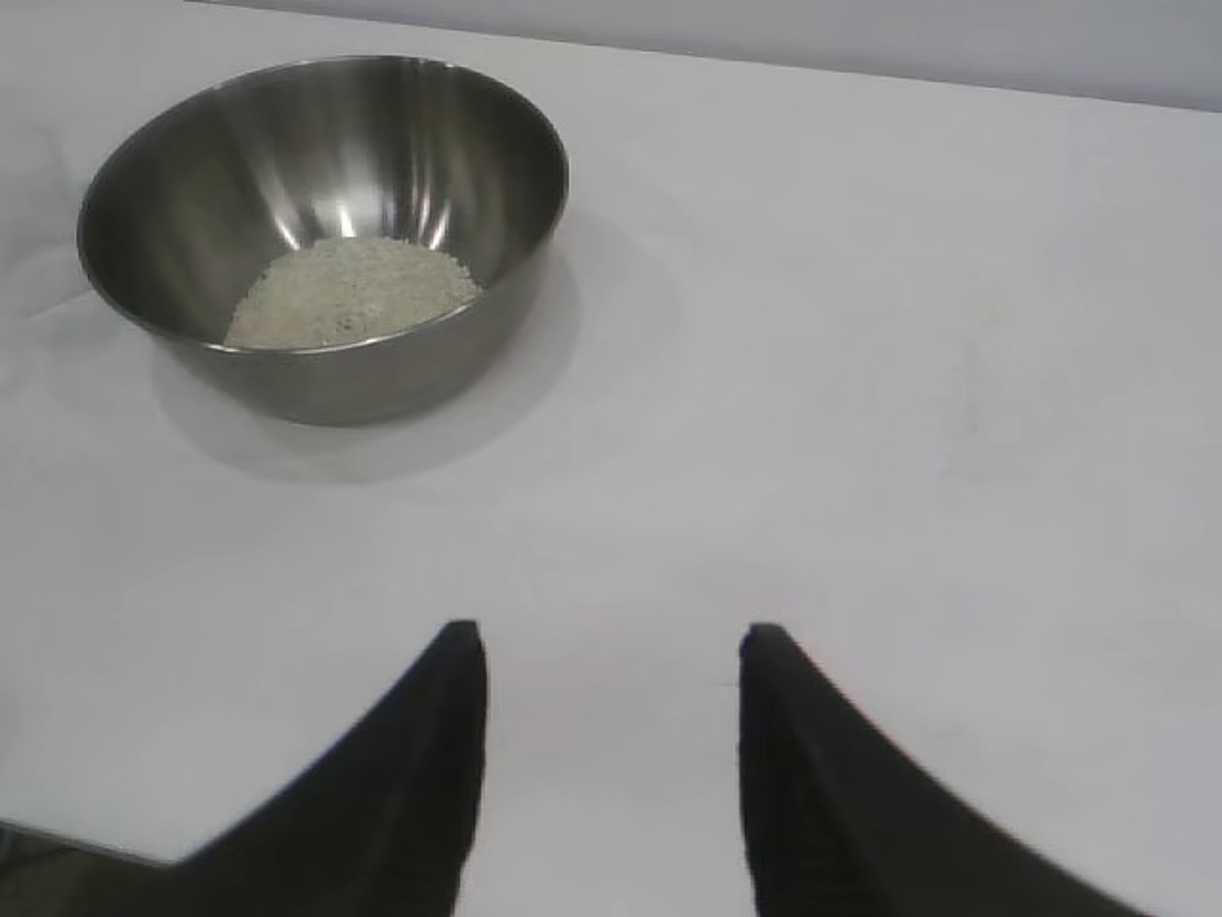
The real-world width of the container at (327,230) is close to 7 in.
